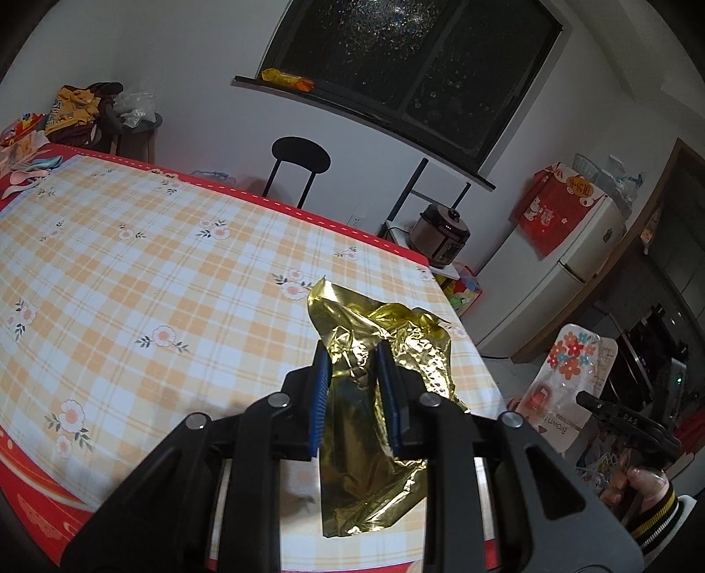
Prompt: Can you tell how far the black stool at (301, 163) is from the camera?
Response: 99.4 cm

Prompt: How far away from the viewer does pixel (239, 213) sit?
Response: 49.8 cm

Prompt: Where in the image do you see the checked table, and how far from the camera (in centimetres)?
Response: (132, 282), 28.6 cm

